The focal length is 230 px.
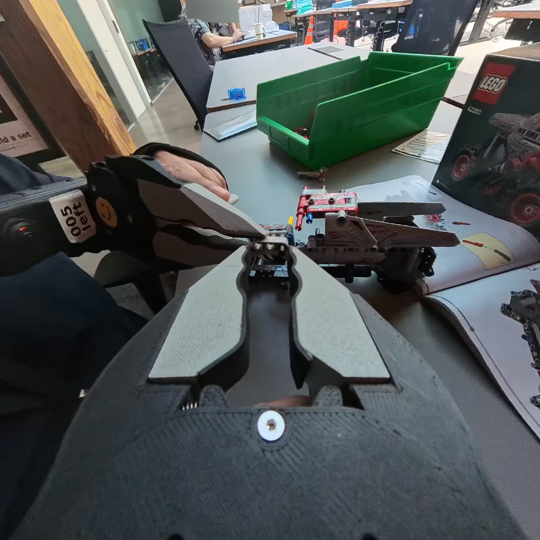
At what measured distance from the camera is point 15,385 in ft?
0.56

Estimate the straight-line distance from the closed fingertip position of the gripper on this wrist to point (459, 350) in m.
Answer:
0.17

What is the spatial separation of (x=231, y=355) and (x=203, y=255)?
0.11 metres

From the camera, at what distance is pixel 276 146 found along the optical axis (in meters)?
0.49

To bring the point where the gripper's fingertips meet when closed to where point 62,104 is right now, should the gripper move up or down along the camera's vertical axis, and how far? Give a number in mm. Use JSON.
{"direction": "up", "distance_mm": 505}

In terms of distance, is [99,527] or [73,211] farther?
[73,211]

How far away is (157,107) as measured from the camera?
422.5 cm

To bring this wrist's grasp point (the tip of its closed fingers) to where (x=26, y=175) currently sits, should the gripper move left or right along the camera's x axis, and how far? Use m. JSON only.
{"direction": "left", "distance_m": 0.295}

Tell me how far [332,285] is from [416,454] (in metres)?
0.06

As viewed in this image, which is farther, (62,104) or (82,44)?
(82,44)

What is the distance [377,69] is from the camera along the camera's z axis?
49.5cm

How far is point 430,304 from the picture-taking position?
0.681 ft

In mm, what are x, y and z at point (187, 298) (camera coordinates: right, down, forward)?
(-33, 11, 91)

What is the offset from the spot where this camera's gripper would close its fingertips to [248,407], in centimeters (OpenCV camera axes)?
(-1.6, 12.2, 2.5)

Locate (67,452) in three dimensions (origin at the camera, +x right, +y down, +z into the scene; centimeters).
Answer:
(-4.3, 3.9, 4.9)

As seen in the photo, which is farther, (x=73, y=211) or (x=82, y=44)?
(x=82, y=44)

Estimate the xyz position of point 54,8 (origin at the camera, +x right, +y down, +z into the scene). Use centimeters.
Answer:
(-61.8, -74.7, 64.8)

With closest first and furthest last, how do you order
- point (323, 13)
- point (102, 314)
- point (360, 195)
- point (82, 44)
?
point (102, 314) < point (360, 195) < point (82, 44) < point (323, 13)

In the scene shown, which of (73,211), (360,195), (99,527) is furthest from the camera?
(360,195)

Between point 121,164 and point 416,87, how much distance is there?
45.3cm

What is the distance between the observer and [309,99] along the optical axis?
0.49 m

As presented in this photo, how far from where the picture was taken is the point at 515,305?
184 mm

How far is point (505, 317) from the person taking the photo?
0.592 ft

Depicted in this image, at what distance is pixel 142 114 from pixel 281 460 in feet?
17.69

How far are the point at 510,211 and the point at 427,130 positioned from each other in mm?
301

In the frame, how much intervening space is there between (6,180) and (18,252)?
176mm

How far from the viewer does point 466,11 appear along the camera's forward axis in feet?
3.31
